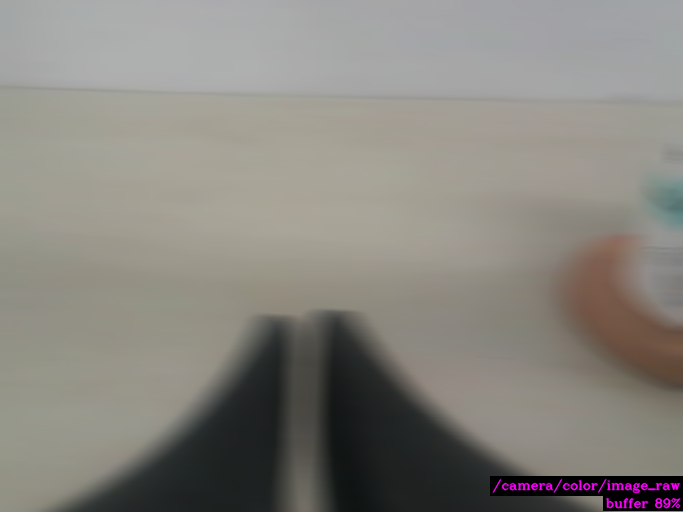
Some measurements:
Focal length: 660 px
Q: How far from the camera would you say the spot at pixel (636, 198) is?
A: 530 mm
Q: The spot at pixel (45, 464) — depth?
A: 302 mm
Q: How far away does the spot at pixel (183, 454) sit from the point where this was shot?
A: 71 mm
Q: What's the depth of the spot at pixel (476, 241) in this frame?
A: 468 mm
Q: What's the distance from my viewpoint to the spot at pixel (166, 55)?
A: 626 mm
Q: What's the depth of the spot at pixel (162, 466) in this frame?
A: 68 mm
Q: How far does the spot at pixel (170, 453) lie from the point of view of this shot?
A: 72 mm
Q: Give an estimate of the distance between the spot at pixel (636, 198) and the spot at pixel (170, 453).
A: 525 mm
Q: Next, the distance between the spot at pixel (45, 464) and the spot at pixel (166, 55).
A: 436 mm
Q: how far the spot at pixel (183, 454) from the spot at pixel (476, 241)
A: 413 mm
